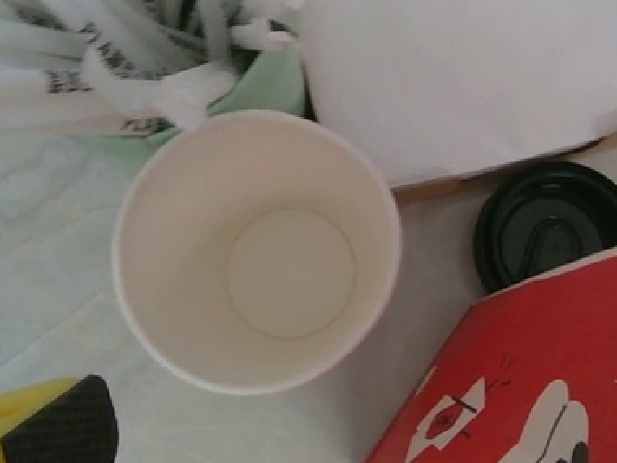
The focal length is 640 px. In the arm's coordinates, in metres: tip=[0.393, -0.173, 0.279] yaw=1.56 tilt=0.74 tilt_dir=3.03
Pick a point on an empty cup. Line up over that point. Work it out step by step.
Empty cup: at (254, 250)
Where the gripper would land: (364, 374)
Error right in the picture ≈ -0.054 m
Error up in the picture ≈ 0.057 m
Picture right, in the arm's axes = (cos(yaw), sin(yaw)) = (cos(1.56), sin(1.56)) = (0.011, 1.000)
Picture up, in the arm's axes = (-sin(yaw), cos(yaw)) = (-1.000, 0.011)
Move = error right * picture right + error up * picture up = -0.054 * (0.011, 1.000) + 0.057 * (-1.000, 0.011) = (-0.058, -0.053) m
Target = tip + move = (0.393, -0.173) + (-0.058, -0.053) = (0.335, -0.226) m
Length of the move = sqrt((-0.058)^2 + (-0.053)^2) = 0.079 m
Lined up to begin with (within 0.02 m)? 0.079 >= 0.02, so no
